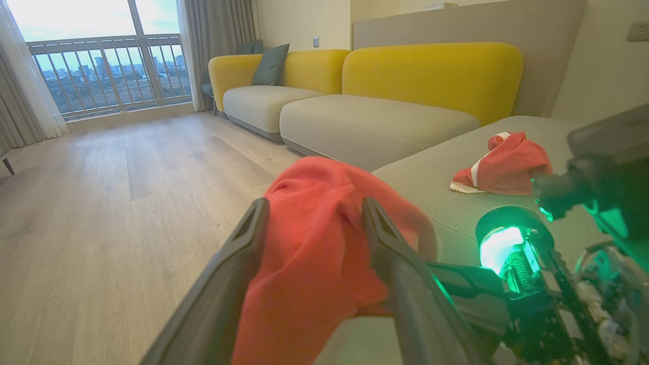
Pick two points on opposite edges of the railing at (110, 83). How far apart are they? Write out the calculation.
True size ≈ 85.6 cm
Opposite edges: (105, 37), (114, 110)
Size in pixels = √((114 - 105)² + (110 - 37)²) = 74 px
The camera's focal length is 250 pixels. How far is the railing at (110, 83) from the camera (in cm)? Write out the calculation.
Depth = focal length × true size / size in pixels = 250 × 85.6 / 74 = 289.2 cm
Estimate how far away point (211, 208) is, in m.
1.212
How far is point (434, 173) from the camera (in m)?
0.622
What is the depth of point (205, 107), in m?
3.475
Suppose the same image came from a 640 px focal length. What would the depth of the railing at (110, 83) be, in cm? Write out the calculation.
Depth = focal length × true size / size in pixels = 640 × 85.6 / 74 = 740.3 cm
